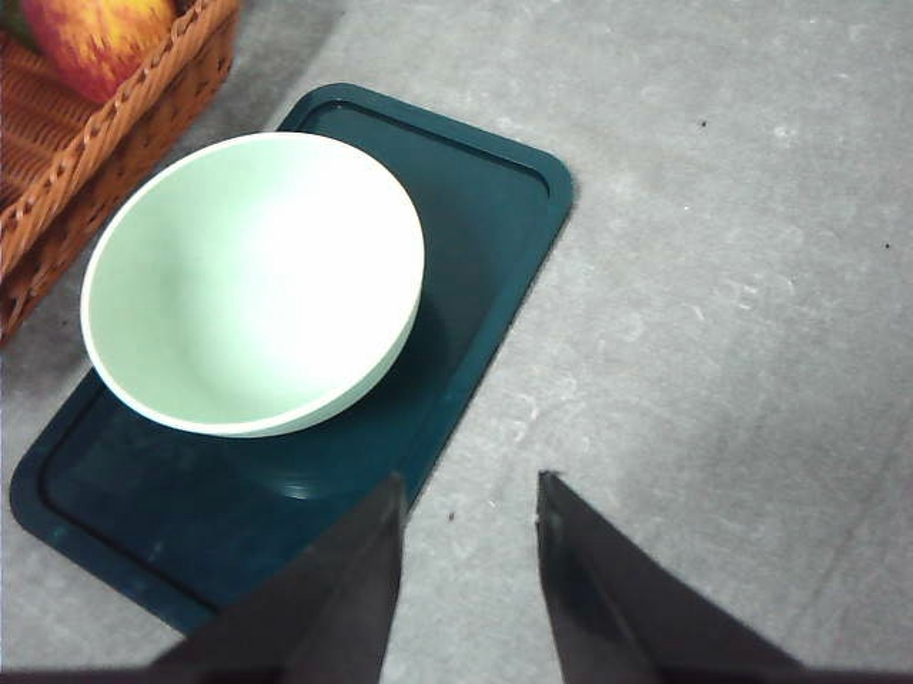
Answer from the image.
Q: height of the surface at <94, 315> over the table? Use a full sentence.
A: Measured up from the table, the surface at <94, 315> is at 5.7 centimeters.
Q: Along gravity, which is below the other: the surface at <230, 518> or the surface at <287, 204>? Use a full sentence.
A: The one that's lower is the surface at <230, 518>.
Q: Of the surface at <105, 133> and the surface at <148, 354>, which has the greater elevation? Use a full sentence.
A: The one that's higher is the surface at <105, 133>.
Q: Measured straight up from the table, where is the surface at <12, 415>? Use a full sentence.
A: Measured up from the table, the surface at <12, 415> is at 0.0 centimeters.
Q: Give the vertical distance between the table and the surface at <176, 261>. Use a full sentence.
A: Measured up from the table, the surface at <176, 261> is at 3.3 centimeters.
